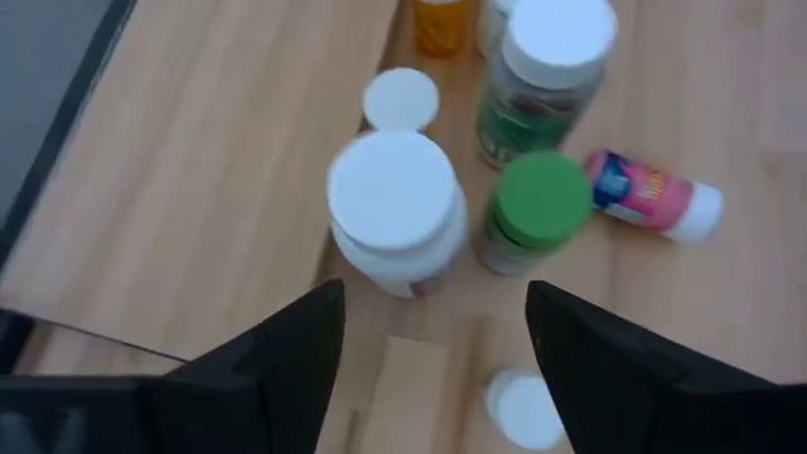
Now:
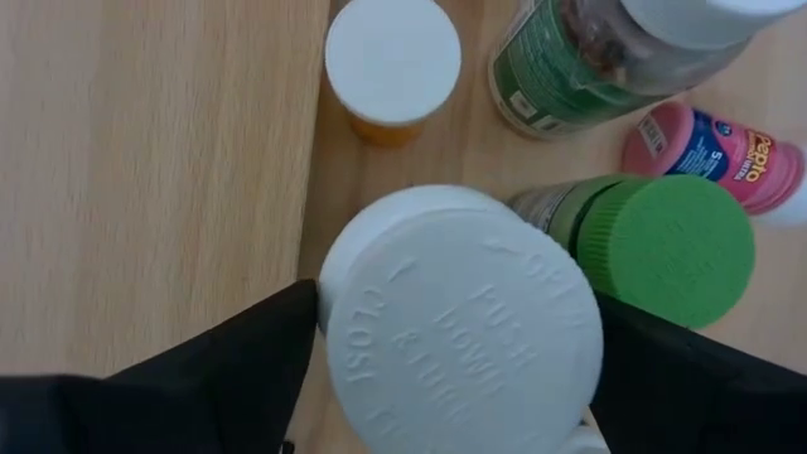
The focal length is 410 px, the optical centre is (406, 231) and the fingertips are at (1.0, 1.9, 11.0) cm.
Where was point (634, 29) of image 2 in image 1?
[524, 84]
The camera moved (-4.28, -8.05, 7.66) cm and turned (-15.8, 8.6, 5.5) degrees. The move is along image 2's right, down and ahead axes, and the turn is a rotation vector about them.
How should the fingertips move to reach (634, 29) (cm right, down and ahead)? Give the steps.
Same point in image 1: (524, 84)
Lens distortion: small
Corrected for the turn = (524, 84) rotated by (15.8, -8.6, -5.5) degrees = (450, -64)
Parallax in x = 450 − 634 = -184 px
Pixels from centre = 450 − 406 = 44 px
Depth = (focal length × move right − pixels from centre × move ahead) / parallax = (410 × (-4.28) − 44 × 7.66) / (-184) = (-1754.8 − 337.04) / (-184) = -2091.84 / (-184) = 11.4 cm
Right of the camera = (x − centre x) × depth / focal length = (634 − 406) × 11.4 / 410 = 6.3 cm
Down from the camera = (y − centre y) × depth / focal length = (29 − 231) × 11.4 / 410 = -5.6 cm
Offset = (right, down, depth) − fingertips = (6.3, -5.6, 11.4) − (1.0, 1.9, 11.0) = (5.3, -7.5, 0.4) cm
Would the fingertips close on that exact spot? no
